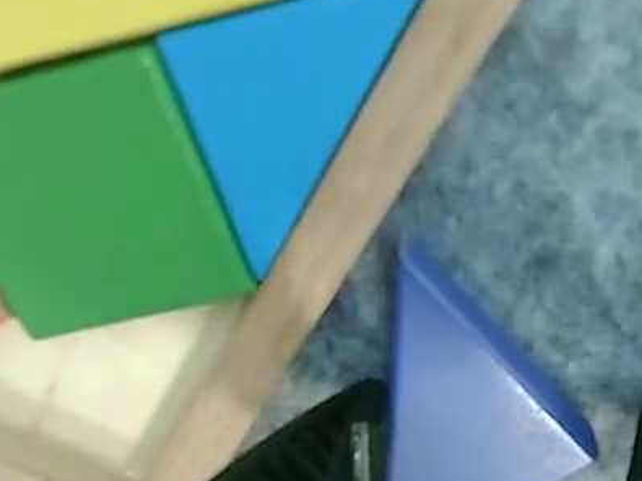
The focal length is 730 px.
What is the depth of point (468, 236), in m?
0.109
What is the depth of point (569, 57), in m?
0.097
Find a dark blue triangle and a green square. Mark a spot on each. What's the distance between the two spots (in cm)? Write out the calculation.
Dark blue triangle: pixel (486, 434), depth ≈ 11.0 cm
Green square: pixel (64, 166), depth ≈ 9.5 cm
Gap in the image plane ≈ 6.7 cm
Depth gap = 11.0 - 9.5 = 1.5 cm
Total distance = sqrt(gap in the image plane^2 + depth gap^2) = sqrt(6.7^2 + 1.5^2) = 6.9 cm
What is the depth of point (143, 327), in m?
0.116
